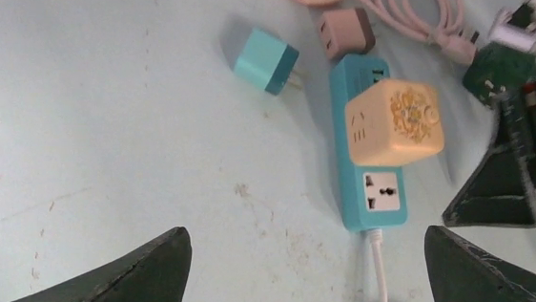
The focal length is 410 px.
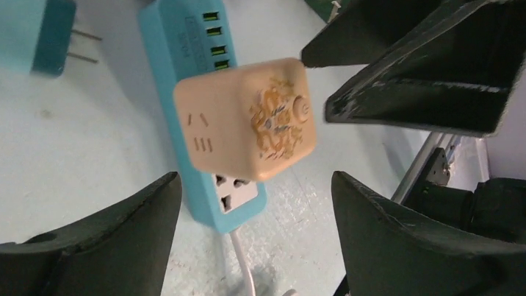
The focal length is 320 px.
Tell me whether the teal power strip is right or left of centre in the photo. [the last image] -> left
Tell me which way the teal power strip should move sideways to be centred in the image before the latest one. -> left
